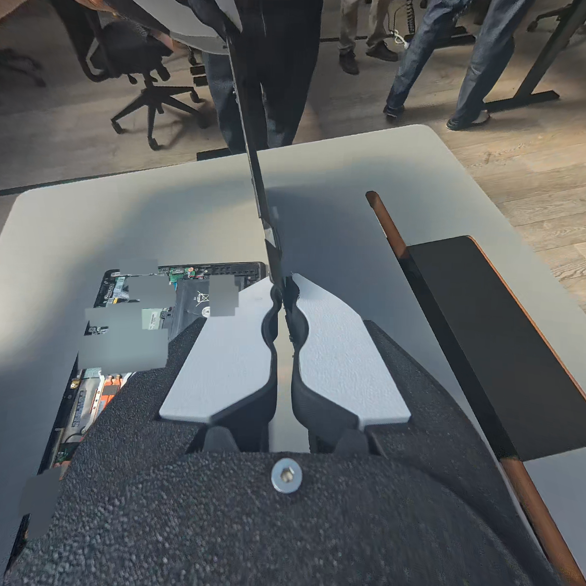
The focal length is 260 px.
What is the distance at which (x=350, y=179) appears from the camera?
436mm

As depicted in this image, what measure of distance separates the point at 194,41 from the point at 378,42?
9.465 feet

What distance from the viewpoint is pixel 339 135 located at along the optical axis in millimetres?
1789

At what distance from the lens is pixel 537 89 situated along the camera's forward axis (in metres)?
1.96

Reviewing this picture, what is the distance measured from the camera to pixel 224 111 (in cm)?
106.1

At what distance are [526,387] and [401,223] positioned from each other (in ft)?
0.80

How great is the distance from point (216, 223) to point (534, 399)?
439 mm

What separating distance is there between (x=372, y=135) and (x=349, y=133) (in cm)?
154.8

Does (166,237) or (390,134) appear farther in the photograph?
(390,134)

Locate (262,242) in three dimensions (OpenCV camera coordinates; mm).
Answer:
(-45, -74, 377)

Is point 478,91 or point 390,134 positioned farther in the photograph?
point 478,91

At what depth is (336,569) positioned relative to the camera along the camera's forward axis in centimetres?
3.9

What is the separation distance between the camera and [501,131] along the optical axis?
173.9cm

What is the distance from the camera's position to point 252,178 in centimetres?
13.1

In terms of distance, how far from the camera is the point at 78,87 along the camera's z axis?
86.09 inches

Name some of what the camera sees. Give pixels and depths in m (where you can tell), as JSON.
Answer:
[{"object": "opened laptop", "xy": [177, 285]}, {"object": "grey table", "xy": [329, 171], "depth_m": 0.447}, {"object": "wooden rod", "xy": [384, 218], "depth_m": 0.394}]

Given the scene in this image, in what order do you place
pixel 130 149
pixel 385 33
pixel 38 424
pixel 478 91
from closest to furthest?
pixel 38 424
pixel 478 91
pixel 130 149
pixel 385 33

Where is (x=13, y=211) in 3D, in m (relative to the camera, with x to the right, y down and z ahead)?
(-0.469, -0.137, 0.423)
